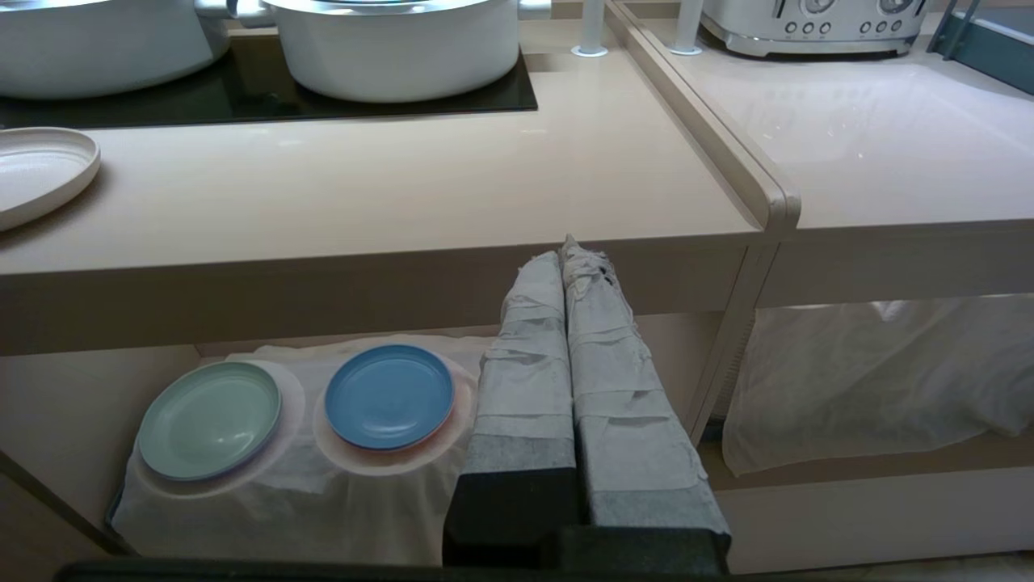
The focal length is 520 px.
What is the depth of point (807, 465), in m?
0.799
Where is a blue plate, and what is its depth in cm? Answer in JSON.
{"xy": [389, 390], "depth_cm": 81.2}
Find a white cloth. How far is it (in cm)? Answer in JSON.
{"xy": [888, 377], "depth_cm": 76.5}
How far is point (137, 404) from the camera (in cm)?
79.3
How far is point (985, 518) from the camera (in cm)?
91.3
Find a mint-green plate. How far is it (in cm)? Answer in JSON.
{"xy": [213, 415], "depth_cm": 78.1}
